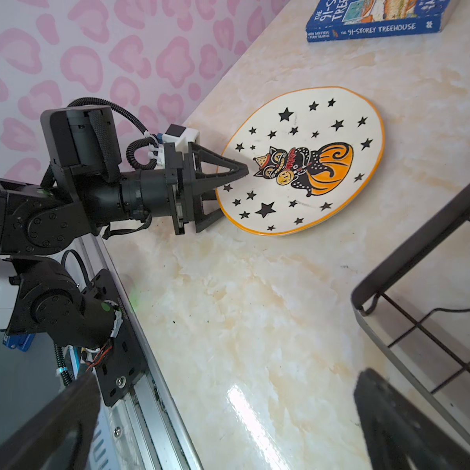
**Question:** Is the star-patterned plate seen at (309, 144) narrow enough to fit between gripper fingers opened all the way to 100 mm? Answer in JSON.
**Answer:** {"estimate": false}

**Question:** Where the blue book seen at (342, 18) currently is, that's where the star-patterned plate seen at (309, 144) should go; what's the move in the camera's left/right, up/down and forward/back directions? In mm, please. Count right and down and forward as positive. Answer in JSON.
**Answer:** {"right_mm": 70, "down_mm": -200, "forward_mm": 55}

